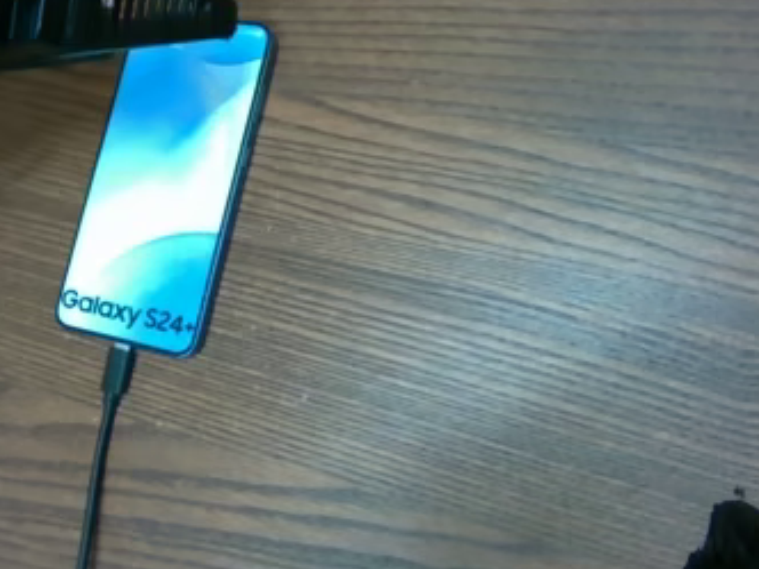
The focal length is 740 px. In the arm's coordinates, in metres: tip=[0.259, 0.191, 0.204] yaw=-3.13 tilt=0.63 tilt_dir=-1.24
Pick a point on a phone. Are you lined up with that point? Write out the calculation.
Phone: at (140, 282)
Going straight down, the gripper lands at: (462, 436)
Error right in the picture ≈ -0.143 m
Error up in the picture ≈ 0.065 m
Picture right, in the arm's axes = (cos(yaw), sin(yaw)) = (cos(-3.13), sin(-3.13)) = (-1.000, -0.012)
Picture up, in the arm's axes = (-sin(yaw), cos(yaw)) = (0.012, -1.000)
Move = error right × picture right + error up × picture up = -0.143 × (-1.000, -0.012) + 0.065 × (0.012, -1.000) = (0.144, -0.063) m
Goal = tip + move = (0.259, 0.191) + (0.144, -0.063) = (0.403, 0.128) m
Distance to move = √(0.144² + (-0.063)²) = 0.157 m
Lined up (within 0.02 m)? 0.157 ≥ 0.02, so no
